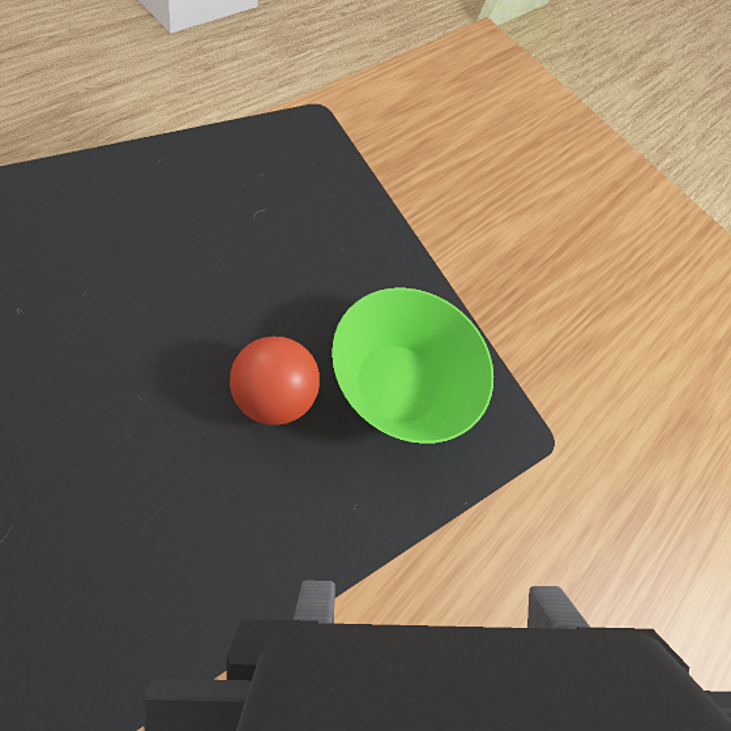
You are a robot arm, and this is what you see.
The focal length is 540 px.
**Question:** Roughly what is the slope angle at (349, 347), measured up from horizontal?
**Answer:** 57°.

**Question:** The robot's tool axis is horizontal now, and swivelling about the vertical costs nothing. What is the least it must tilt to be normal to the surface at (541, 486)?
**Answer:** 90°.

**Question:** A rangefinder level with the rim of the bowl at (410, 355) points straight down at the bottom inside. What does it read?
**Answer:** 39 millimeters.

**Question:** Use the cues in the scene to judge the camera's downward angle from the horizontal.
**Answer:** 61°.

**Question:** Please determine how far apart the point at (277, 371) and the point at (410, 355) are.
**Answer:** 124 millimeters.

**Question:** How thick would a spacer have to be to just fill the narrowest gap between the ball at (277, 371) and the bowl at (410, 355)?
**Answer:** 10 millimeters.

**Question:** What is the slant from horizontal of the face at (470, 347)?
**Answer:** 57°.

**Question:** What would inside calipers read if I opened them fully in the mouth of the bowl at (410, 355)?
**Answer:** 111 millimeters.

